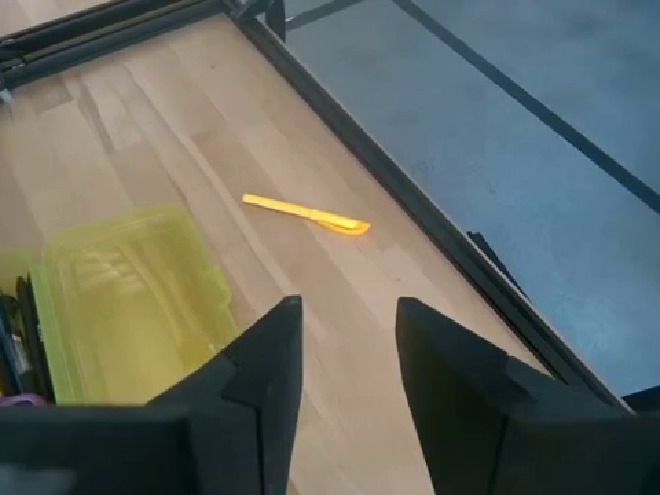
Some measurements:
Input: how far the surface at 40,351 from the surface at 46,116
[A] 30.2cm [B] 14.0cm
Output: A
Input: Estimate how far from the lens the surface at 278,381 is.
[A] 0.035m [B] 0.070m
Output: B
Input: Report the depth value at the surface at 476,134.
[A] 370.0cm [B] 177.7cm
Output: B
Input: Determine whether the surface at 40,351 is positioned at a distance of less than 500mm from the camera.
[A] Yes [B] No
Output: A
